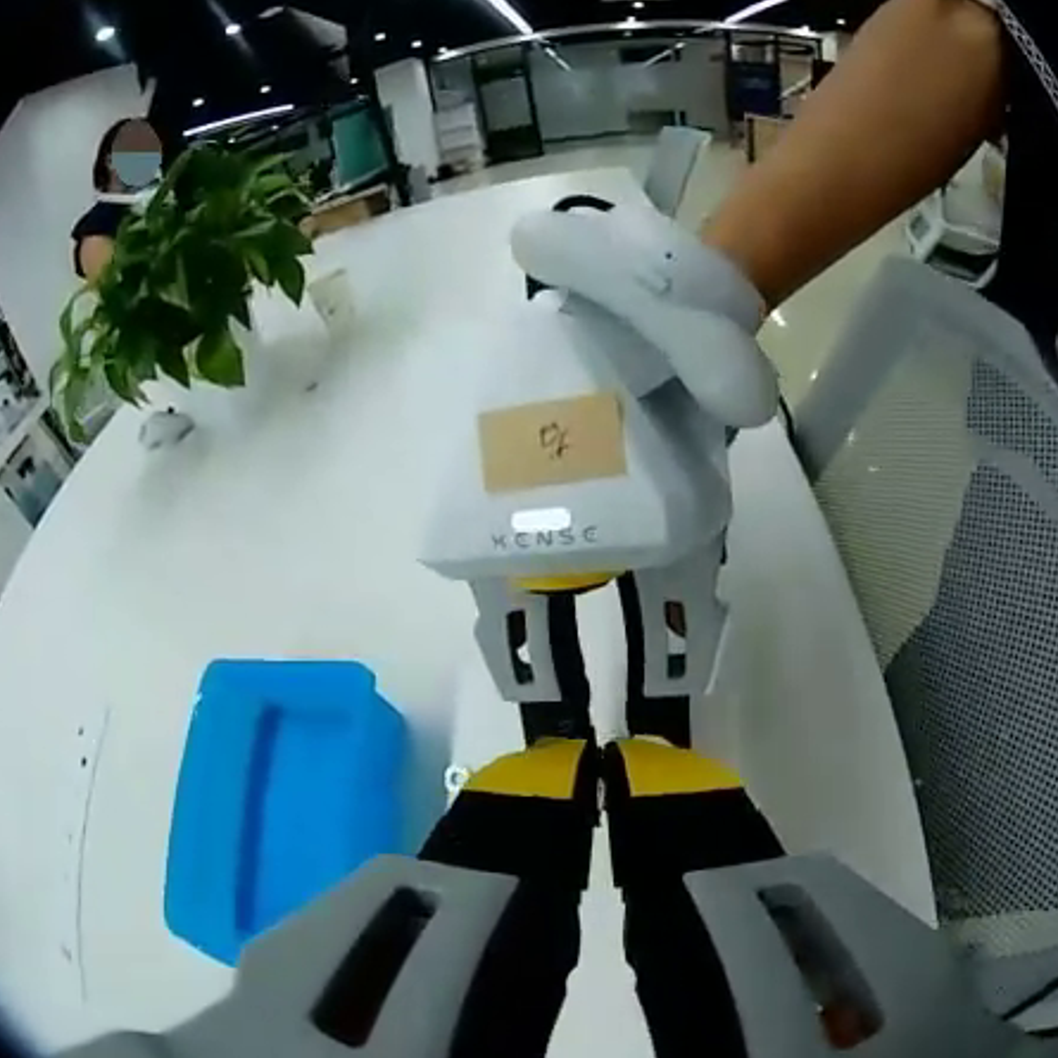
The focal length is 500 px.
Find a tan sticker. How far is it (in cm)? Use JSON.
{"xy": [552, 441], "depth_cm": 8.6}
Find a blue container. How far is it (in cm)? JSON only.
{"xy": [288, 785], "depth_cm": 21.3}
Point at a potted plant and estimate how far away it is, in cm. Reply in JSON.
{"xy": [215, 236], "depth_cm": 34.2}
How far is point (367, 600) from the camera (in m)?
0.302
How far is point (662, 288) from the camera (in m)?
0.077
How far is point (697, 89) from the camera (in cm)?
453.1
